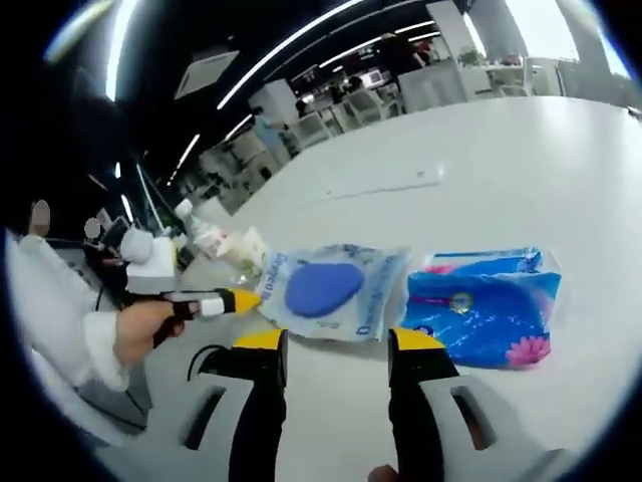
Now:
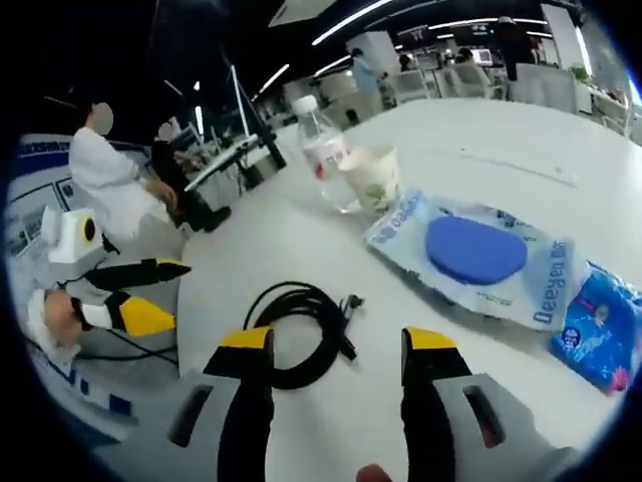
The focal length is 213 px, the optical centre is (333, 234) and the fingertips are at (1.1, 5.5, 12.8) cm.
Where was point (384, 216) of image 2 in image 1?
[260, 282]
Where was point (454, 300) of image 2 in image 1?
[300, 333]
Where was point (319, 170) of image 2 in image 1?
[208, 257]
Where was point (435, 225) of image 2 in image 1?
[293, 277]
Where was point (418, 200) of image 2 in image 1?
[280, 261]
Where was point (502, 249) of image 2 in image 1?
[339, 280]
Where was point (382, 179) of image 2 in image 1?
[247, 254]
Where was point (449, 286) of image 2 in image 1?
[298, 324]
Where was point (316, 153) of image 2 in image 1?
[200, 246]
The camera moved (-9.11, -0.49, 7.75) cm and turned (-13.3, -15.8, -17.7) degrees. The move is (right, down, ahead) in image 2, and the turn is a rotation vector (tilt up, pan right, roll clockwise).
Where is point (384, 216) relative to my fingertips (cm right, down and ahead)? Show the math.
Match in image 1: (260, 282)
Lens distortion: too large to triangulate
Depth ≈ 24.6 cm
Right of the camera ≈ 6.1 cm
Down from the camera ≈ -2.2 cm
From the fingertips = (right, down, depth) − fingertips = (6.1, -2.2, 24.6) − (1.1, 5.5, 12.8) = (5.0, -7.7, 11.8) cm
Would the fingertips close on that exact spot? no
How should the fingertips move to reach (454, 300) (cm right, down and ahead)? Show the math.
Match in image 1: (300, 333)
Lens distortion: too large to triangulate
Depth ≈ 13.8 cm
Right of the camera ≈ 9.3 cm
Down from the camera ≈ 5.0 cm
From the fingertips = (right, down, depth) − fingertips = (9.3, 5.0, 13.8) − (1.1, 5.5, 12.8) = (8.2, -0.5, 1.0) cm
Would the fingertips close on that exact spot? no
